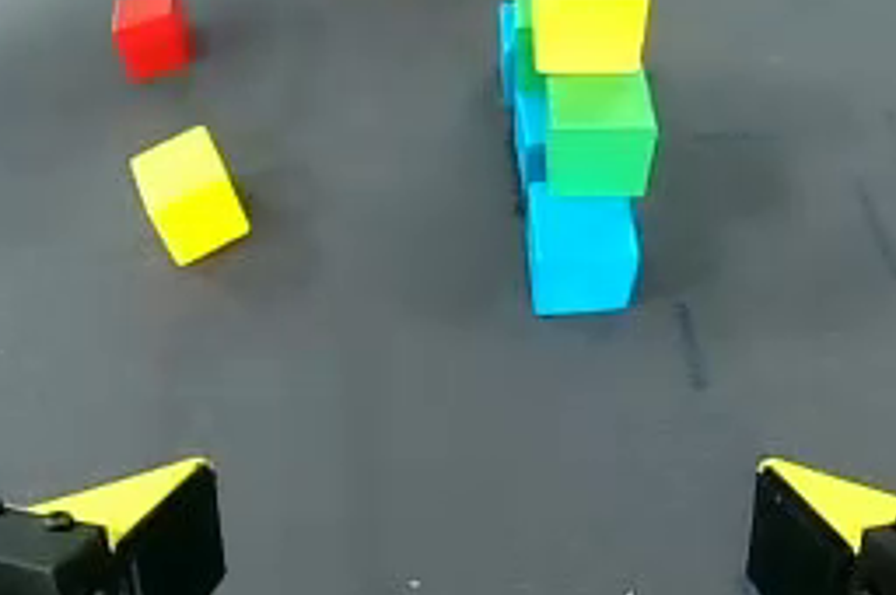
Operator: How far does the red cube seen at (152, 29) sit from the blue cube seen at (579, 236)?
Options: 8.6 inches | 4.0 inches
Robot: 8.6 inches
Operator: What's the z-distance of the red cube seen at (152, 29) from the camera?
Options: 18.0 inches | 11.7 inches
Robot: 11.7 inches
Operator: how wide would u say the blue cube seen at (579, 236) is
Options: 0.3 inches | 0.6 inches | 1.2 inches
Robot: 1.2 inches
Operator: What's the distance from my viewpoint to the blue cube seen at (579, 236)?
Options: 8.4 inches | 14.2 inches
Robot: 8.4 inches
